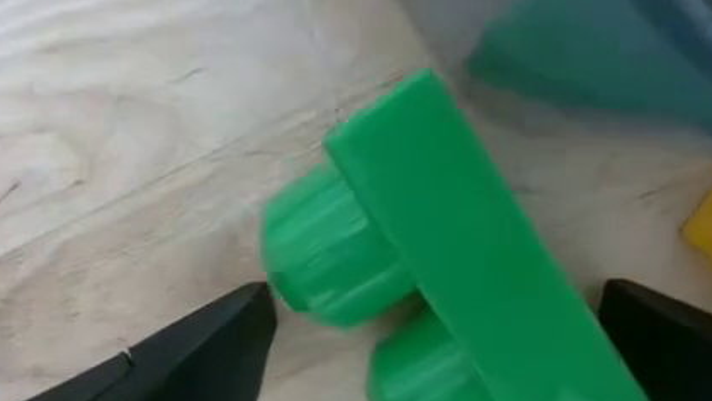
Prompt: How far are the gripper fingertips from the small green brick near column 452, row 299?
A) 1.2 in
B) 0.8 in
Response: A

